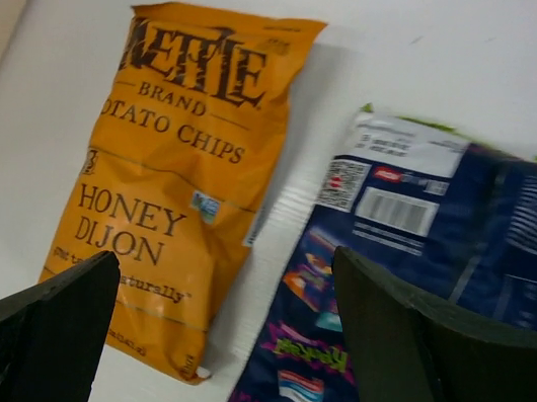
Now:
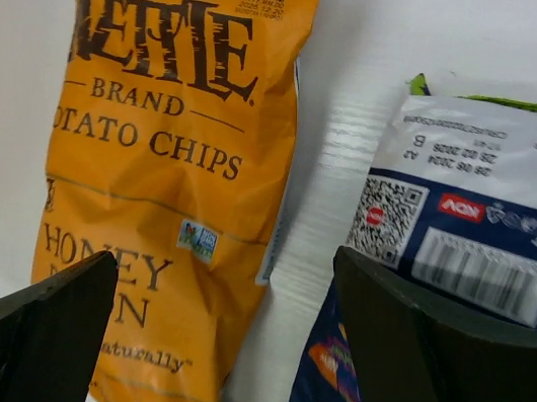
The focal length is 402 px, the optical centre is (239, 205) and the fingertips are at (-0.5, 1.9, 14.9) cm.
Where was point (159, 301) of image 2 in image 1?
[172, 245]
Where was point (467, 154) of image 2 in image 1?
[393, 145]
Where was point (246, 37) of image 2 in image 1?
[261, 66]
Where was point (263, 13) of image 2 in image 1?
[274, 52]
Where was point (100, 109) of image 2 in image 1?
[143, 104]
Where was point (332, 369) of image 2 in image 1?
[301, 285]
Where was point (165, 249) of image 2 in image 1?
[181, 206]
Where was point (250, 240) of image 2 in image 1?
[244, 207]
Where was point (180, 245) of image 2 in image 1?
[192, 206]
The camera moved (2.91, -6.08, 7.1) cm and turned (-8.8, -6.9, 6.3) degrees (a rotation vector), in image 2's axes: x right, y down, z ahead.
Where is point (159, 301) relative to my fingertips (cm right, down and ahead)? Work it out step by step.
In image 1: (172, 245)
Lens distortion: small
Corrected for the turn = (172, 245) rotated by (8.8, 6.9, -6.3) degrees = (223, 187)
Parallax in y = 187 − 301 = -114 px
Pixels from centre = 187 − 205 = -18 px
Depth = (focal length × move down − pixels from centre × move ahead) ÷ parallax = (402 × (-6.08) − (-18) × 7.1) ÷ (-114) = (-2444.16 − (-127.8)) ÷ (-114) = -2316.36 ÷ (-114) = 20.3 cm
Right of the camera = (x − centre x) × depth ÷ focal length = (159 − 239) × 20.3 ÷ 402 = -4.0 cm
Down from the camera = (y − centre y) × depth ÷ focal length = (301 − 205) × 20.3 ÷ 402 = 4.8 cm
Offset = (right, down, depth) − fingertips = (-4.0, 4.8, 20.3) − (-0.5, 1.9, 14.9) = (-3.5, 2.9, 5.4) cm
Would closing now pinch that exact spot? no
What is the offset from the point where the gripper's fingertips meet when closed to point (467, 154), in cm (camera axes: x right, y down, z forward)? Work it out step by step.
In image 1: (393, 145)
Lens distortion: small
Corrected for the turn = (393, 145) rotated by (8.8, 6.9, -6.3) degrees = (447, 53)
Parallax in y = 53 − 154 = -101 px
Pixels from centre = 53 − 205 = -152 px
Depth = (focal length × move down − pixels from centre × move ahead) ÷ parallax = (402 × (-6.08) − (-152) × 7.1) ÷ (-101) = (-2444.16 − (-1079.2)) ÷ (-101) = -1364.96 ÷ (-101) = 13.5 cm
Right of the camera = (x − centre x) × depth ÷ focal length = (467 − 239) × 13.5 ÷ 402 = 7.7 cm
Down from the camera = (y − centre y) × depth ÷ focal length = (154 − 205) × 13.5 ÷ 402 = -1.7 cm
Offset = (right, down, depth) − fingertips = (7.7, -1.7, 13.5) − (-0.5, 1.9, 14.9) = (8.2, -3.6, -1.4) cm
Would closing now pinch that exact spot? no
